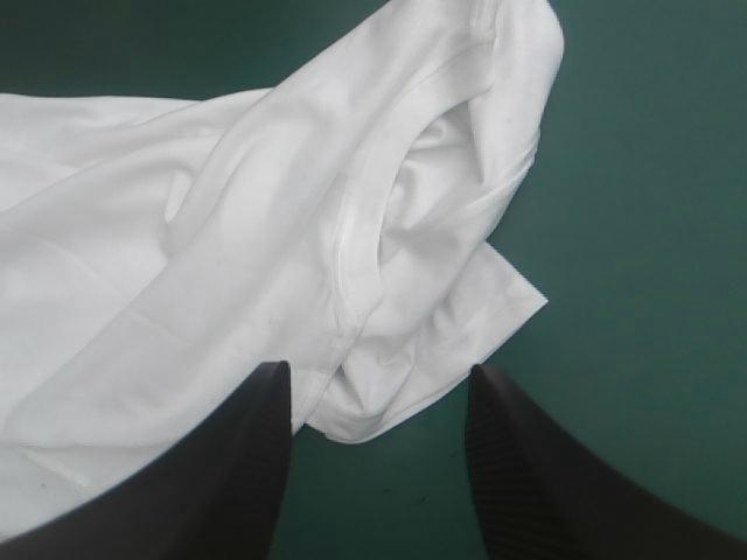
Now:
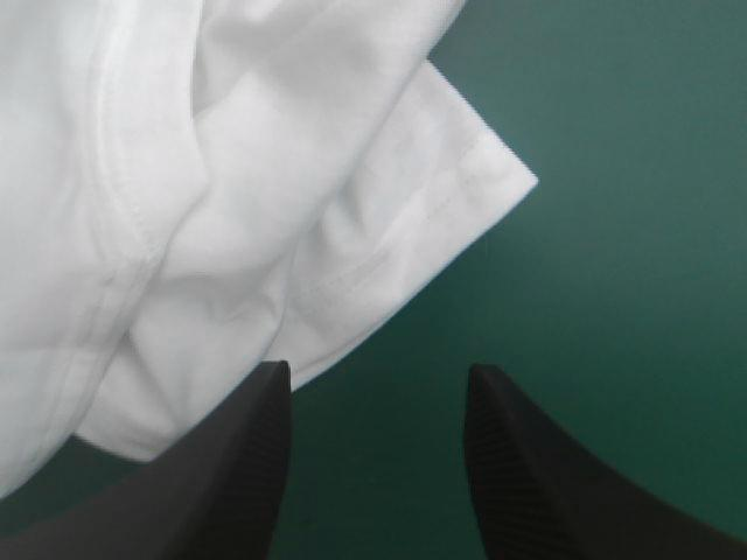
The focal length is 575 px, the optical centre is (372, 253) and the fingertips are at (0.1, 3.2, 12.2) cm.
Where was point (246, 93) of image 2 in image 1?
[402, 257]
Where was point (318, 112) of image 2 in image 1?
[433, 264]
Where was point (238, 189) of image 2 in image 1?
[396, 298]
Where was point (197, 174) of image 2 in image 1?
[380, 288]
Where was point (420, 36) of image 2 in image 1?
[482, 230]
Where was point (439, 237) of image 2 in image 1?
[496, 328]
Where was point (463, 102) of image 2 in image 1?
[506, 261]
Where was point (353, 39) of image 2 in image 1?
[449, 235]
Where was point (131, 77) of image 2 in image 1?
[351, 250]
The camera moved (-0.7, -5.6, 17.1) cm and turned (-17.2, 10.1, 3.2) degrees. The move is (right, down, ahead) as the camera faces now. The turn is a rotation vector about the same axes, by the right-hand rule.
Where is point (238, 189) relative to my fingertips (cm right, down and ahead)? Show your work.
Same point in image 1: (396, 298)
Lens distortion: small
With the camera's turn undone = (396, 298) rotated by (17.2, -10.1, -3.2) degrees = (290, 124)
Shift in y = 124 − 189 = -65 px
Pixels from centre = 124 − 253 = -129 px
Depth = (focal length × move down − pixels from centre × move ahead) / shift = (575 × (-5.6) − (-129) × 17.1) / (-65) = (-3220 − (-2205.9)) / (-65) = -1014.1 / (-65) = 15.6 cm
Right of the camera = (x − centre x) × depth / focal length = (238 − 372) × 15.6 / 575 = -3.6 cm
Down from the camera = (y − centre y) × depth / focal length = (189 − 253) × 15.6 / 575 = -1.7 cm
Offset = (right, down, depth) − fingertips = (-3.6, -1.7, 15.6) − (0.1, 3.2, 12.2) = (-3.7, -4.9, 3.4) cm
Between the fingers? no
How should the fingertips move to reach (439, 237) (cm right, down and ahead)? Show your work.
Same point in image 1: (496, 328)
Lens distortion: small
With the camera's turn undone = (496, 328) rotated by (17.2, -10.1, -3.2) degrees = (392, 150)
Shift in y = 150 − 237 = -87 px
Pixels from centre = 150 − 253 = -103 px
Depth = (focal length × move down − pixels from centre × move ahead) / shift = (575 × (-5.6) − (-103) × 17.1) / (-87) = (-3220 − (-1761.3)) / (-87) = -1458.7 / (-87) = 16.8 cm
Right of the camera = (x − centre x) × depth / focal length = (439 − 372) × 16.8 / 575 = 2.0 cm
Down from the camera = (y − centre y) × depth / focal length = (237 − 253) × 16.8 / 575 = -0.5 cm
Offset = (right, down, depth) − fingertips = (2.0, -0.5, 16.8) − (0.1, 3.2, 12.2) = (1.9, -3.7, 4.6) cm
Between the fingers? no
